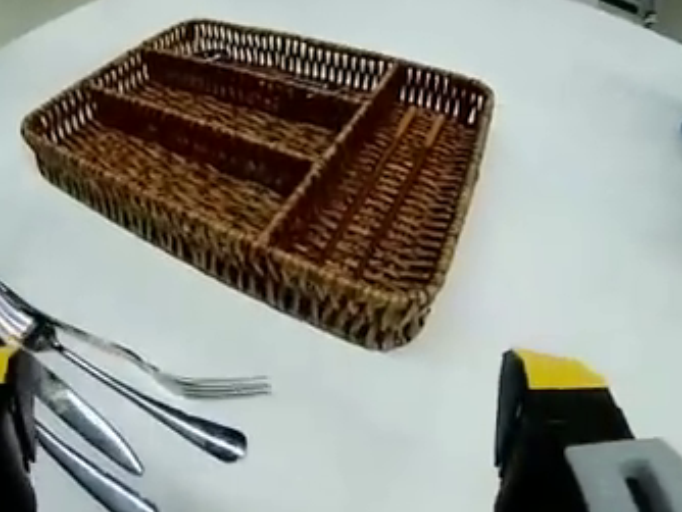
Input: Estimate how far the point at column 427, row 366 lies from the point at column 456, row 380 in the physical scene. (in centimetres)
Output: 2.0 cm
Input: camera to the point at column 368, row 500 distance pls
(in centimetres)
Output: 20.1 cm
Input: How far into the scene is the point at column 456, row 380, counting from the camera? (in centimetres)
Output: 24.8 cm
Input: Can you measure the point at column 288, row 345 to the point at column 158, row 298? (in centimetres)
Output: 9.0 cm
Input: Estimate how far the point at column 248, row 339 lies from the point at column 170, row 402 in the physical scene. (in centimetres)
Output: 6.0 cm
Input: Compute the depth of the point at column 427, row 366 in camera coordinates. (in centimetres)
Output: 25.3 cm
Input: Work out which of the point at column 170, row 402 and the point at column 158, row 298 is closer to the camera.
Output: the point at column 170, row 402
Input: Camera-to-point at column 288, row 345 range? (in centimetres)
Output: 25.4 cm
